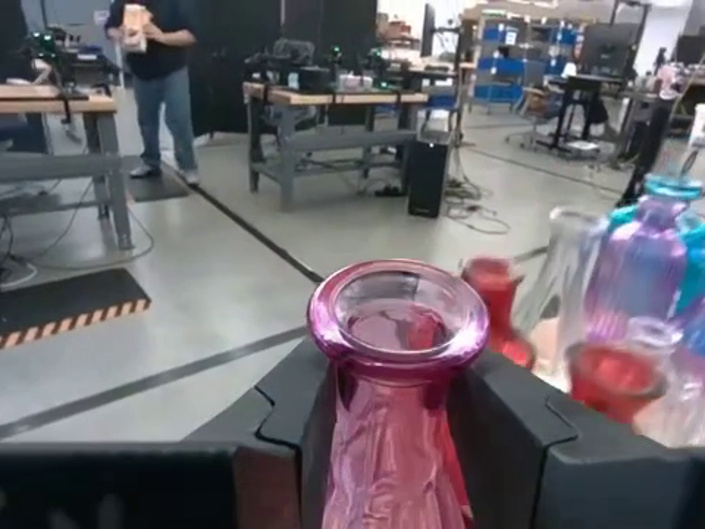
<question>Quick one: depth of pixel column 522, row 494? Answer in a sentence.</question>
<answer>By my estimate, pixel column 522, row 494 is 0.07 m from the camera.</answer>
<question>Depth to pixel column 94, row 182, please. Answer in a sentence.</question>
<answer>From where the picture was taken, pixel column 94, row 182 is about 2.87 m away.</answer>
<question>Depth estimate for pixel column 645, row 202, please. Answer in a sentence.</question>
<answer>In this image, the depth of pixel column 645, row 202 is roughly 0.35 m.</answer>
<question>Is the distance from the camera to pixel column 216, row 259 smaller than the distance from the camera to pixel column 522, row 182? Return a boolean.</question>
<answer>true</answer>
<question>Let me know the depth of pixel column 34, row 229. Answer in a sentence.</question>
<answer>Seen from the camera, pixel column 34, row 229 lies at a depth of 2.90 m.</answer>
